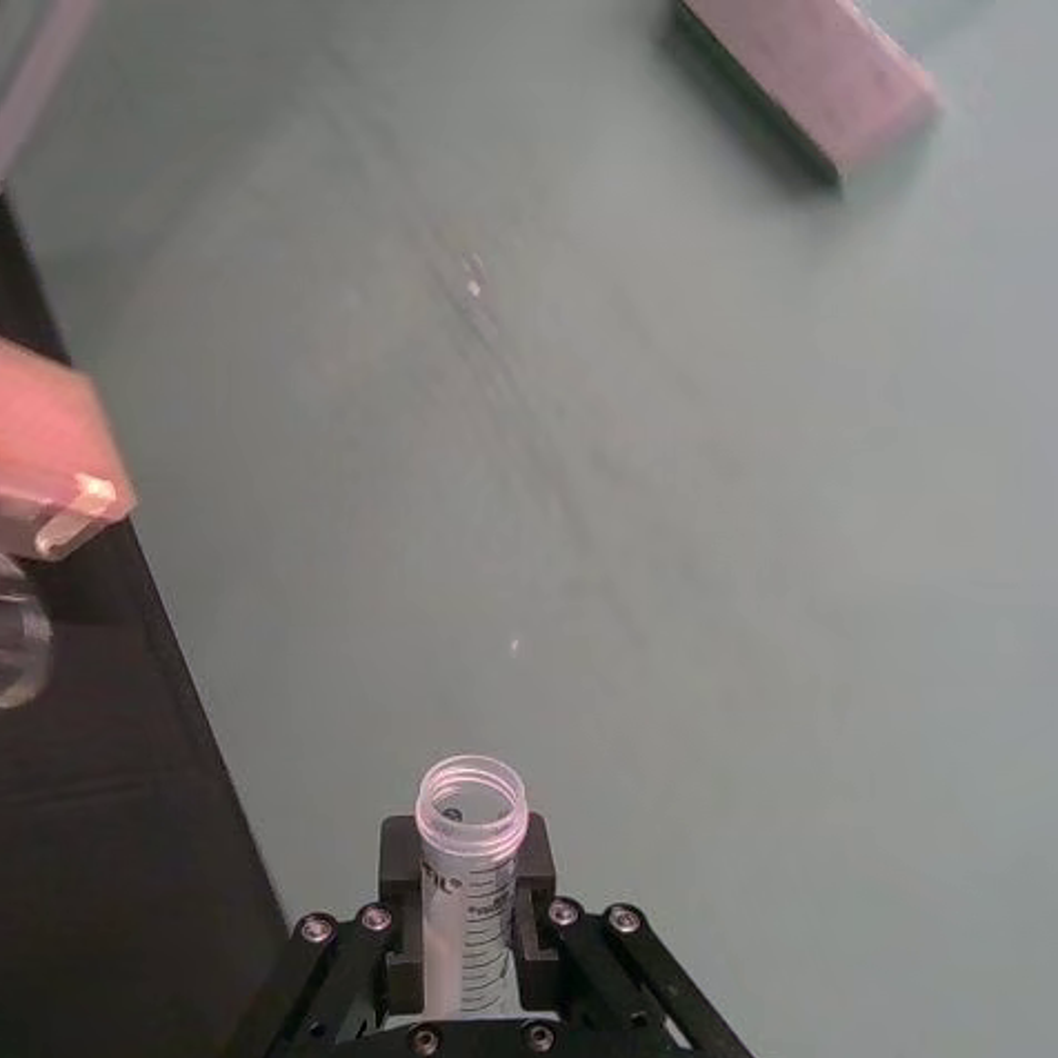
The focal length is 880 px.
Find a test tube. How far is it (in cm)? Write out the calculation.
Position in the image: (474, 816)
Endpoints: (423, 886), (514, 886)
Span in pixels = 514 − 423 = 91 px
Real span ≈ 1.5 cm
Distance from the camera = focal length × real span / span in pixels = 880 × 1.5 / 91 = 14.5 cm
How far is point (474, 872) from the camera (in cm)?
14.1
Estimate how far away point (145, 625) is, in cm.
45.8
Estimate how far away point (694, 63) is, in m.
0.759
